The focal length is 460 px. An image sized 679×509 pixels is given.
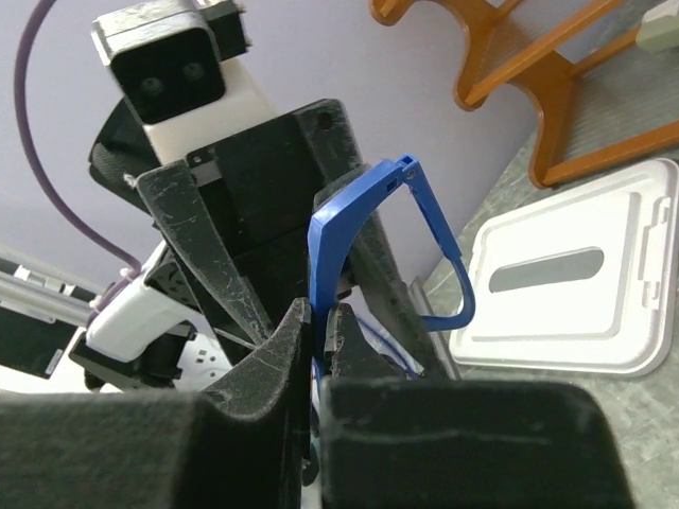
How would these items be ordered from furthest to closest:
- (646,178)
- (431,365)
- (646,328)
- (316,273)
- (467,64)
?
(467,64)
(646,178)
(646,328)
(431,365)
(316,273)

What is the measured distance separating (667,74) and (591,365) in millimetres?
320

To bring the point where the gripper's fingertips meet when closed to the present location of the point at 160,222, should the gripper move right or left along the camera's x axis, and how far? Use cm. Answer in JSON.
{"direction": "left", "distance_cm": 6.8}

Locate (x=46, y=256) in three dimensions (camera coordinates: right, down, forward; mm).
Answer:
(-447, 2, 702)

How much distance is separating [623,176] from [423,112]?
0.30 meters

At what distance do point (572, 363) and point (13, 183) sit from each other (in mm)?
746

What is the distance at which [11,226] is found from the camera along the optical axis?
0.68 metres

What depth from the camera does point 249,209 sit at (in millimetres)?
208

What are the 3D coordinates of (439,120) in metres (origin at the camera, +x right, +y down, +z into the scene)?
(0.149, -0.200, 0.682)

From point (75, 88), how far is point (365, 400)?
68.1 centimetres

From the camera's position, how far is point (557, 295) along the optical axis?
482 millimetres

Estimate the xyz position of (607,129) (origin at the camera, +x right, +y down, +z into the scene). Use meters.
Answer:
(0.313, -0.146, 0.530)

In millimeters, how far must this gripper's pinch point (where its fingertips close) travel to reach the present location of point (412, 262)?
658

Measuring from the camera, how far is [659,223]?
40.8 cm

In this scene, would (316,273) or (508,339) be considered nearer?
(316,273)

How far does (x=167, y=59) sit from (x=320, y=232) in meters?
0.11

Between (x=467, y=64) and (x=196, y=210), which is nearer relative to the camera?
(x=196, y=210)

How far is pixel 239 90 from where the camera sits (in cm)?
21.0

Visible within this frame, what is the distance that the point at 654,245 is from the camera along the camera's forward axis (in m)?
0.40

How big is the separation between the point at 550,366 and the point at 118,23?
17.93 inches

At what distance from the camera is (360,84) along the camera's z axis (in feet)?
2.14

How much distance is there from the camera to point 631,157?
0.47 m

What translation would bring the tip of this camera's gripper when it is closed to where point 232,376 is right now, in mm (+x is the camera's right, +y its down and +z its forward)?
(-15, 3, -68)

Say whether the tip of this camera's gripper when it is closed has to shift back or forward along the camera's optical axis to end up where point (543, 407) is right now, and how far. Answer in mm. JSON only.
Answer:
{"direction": "back", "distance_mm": 116}

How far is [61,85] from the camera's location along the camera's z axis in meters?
0.58

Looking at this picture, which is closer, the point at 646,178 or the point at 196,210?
the point at 196,210

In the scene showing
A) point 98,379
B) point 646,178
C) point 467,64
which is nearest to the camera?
point 646,178
